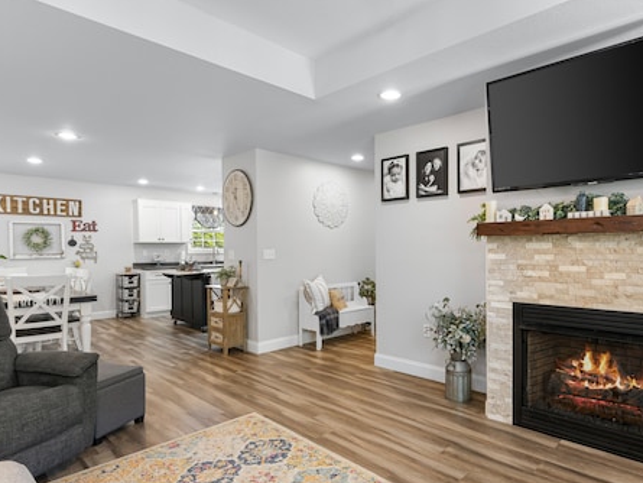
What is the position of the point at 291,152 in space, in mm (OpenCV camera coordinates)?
(-342, -1076, 5323)

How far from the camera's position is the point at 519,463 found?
7.33 ft

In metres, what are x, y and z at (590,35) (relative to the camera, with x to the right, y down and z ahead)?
(1.53, -1.17, 2.28)

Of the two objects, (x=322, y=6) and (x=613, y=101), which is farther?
(x=322, y=6)

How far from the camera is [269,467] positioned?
2.38 metres

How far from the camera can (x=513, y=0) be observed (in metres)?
2.20

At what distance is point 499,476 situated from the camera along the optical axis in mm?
2115

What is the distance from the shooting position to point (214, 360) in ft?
15.8

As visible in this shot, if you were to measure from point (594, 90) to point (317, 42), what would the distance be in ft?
6.18

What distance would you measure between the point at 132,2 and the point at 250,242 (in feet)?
9.77

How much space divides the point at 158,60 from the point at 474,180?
98.0 inches

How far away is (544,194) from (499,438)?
165 cm

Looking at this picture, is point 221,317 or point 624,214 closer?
point 624,214

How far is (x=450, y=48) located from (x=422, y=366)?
107 inches

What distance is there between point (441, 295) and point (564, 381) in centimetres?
135

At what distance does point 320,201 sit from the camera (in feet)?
18.9

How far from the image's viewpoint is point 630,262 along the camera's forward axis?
2259mm

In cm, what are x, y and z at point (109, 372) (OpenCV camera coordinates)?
(-141, 89, 301)

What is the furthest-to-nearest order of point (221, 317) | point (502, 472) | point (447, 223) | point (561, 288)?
1. point (221, 317)
2. point (447, 223)
3. point (561, 288)
4. point (502, 472)

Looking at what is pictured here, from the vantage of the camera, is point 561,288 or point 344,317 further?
point 344,317

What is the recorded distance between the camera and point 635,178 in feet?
7.29

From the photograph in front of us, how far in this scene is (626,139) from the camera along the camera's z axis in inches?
87.6

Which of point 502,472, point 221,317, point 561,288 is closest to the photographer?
point 502,472
